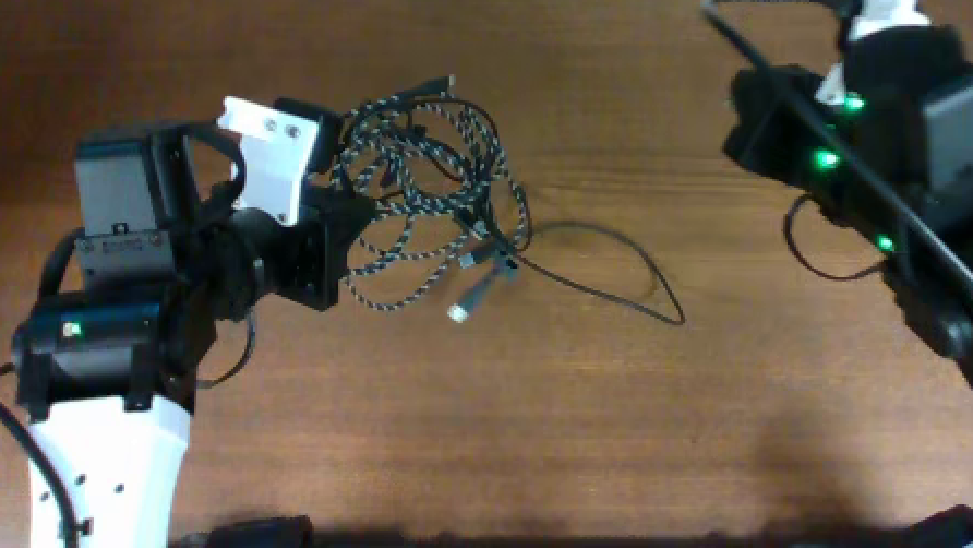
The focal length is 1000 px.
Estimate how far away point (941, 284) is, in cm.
46.8
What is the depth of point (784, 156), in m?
0.60
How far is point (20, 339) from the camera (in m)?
0.50
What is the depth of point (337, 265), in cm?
68.3
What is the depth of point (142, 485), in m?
0.46
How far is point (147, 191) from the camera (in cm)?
52.9
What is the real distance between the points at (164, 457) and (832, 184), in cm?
37.7
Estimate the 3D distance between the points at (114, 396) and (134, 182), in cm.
11.5
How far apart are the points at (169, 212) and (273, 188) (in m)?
0.12
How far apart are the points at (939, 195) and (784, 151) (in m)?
0.13
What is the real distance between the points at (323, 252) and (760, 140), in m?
0.28
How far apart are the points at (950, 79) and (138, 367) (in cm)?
40.5
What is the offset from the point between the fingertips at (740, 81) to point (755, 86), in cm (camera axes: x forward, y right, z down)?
-1.9, 0.6, 0.4
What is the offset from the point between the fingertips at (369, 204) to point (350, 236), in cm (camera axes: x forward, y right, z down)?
-2.7, -0.9, 2.2
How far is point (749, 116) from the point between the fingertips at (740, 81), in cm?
4.2
